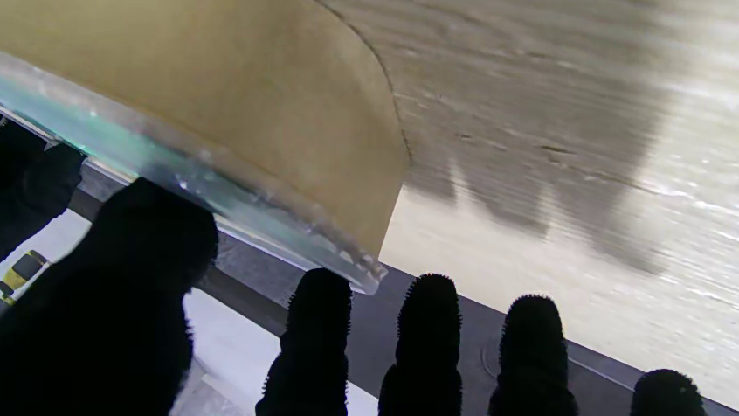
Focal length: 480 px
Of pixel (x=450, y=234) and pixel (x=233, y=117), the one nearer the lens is pixel (x=233, y=117).
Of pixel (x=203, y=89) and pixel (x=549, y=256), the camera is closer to pixel (x=203, y=89).
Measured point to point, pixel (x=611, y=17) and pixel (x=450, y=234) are 13.8 centimetres apart.
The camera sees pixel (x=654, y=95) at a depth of 8.4 centimetres.
